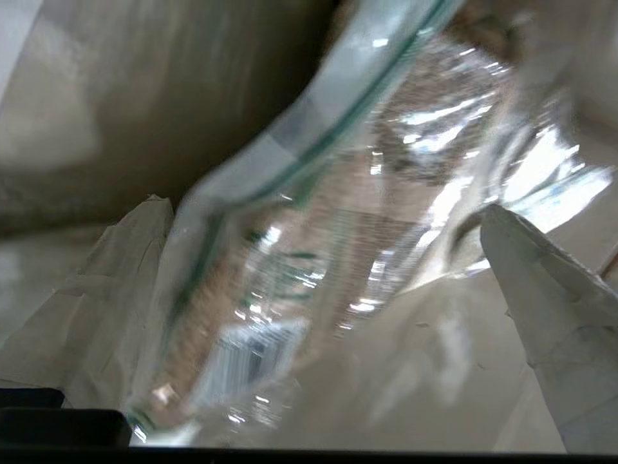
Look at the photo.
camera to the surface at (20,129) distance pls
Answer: 11.3 cm
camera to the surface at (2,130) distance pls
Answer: 11.1 cm
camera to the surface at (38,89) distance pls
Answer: 11.2 cm
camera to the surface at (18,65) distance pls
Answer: 10.7 cm
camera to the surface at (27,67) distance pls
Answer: 10.8 cm
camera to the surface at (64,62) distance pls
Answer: 11.3 cm
